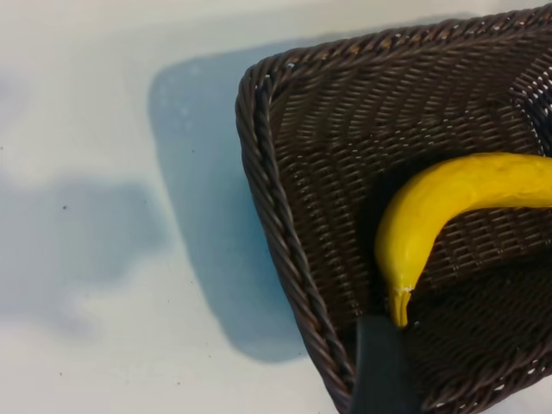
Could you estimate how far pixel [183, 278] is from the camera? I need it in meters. around 0.288 m
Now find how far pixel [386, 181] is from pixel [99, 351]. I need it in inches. around 8.9 in
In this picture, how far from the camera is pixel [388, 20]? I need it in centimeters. around 38.2 cm
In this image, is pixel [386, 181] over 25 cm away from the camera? yes
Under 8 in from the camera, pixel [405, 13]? no
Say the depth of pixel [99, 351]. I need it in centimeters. around 26.1 cm
